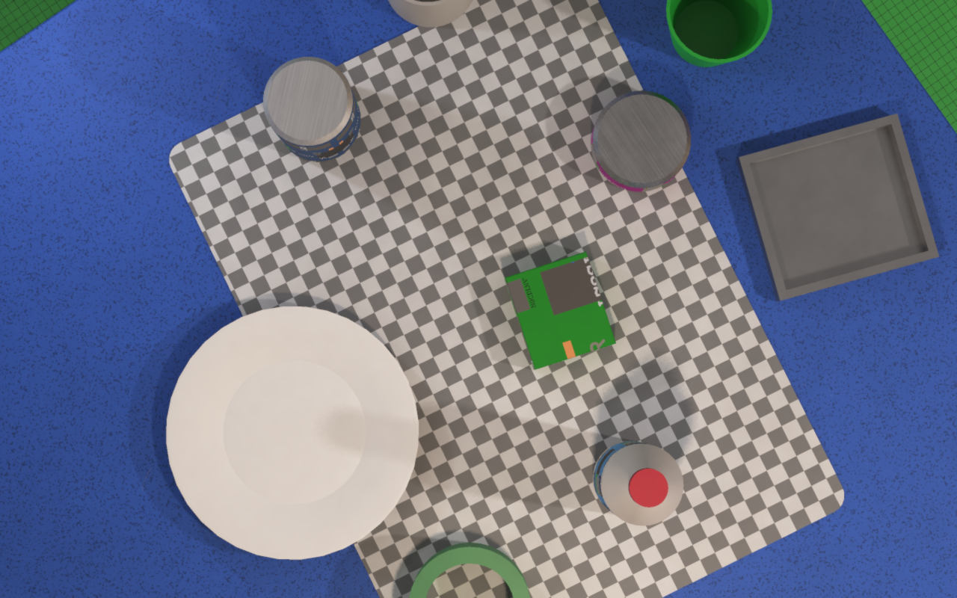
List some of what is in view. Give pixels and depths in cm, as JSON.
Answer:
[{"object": "can", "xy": [641, 140], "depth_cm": 156.7}]

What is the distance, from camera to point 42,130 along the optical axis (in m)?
1.60

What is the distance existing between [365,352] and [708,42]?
40.6 cm

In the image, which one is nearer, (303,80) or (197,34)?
(303,80)

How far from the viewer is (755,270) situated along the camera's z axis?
159.7 centimetres

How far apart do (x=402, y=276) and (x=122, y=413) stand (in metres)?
0.27

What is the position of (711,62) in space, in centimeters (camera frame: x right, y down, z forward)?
(19.5, -19.8, 152.0)

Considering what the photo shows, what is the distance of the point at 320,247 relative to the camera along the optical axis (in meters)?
1.60

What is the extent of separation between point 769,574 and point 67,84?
751 mm

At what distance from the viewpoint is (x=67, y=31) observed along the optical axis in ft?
5.28

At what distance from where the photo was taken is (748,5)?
156.6 cm

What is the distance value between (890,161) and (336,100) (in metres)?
0.49

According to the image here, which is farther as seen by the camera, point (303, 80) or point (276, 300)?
point (276, 300)

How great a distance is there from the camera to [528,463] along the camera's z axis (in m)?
1.59

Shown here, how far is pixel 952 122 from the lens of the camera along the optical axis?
8.095 ft

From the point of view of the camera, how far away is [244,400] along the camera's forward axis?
1.59 m

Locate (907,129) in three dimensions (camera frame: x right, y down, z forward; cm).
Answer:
(37.8, -14.9, 160.4)
